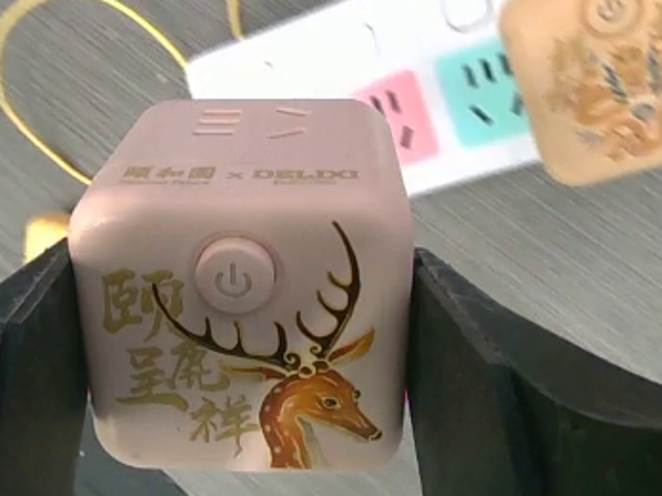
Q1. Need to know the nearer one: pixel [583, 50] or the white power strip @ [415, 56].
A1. pixel [583, 50]

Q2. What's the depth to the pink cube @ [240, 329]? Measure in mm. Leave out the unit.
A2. 124

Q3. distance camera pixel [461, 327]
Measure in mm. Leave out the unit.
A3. 106

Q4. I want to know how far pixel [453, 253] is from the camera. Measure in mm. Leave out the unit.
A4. 316

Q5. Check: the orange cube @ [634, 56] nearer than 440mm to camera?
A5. yes

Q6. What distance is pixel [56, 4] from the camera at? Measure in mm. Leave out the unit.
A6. 348

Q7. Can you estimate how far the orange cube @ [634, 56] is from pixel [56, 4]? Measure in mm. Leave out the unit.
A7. 273

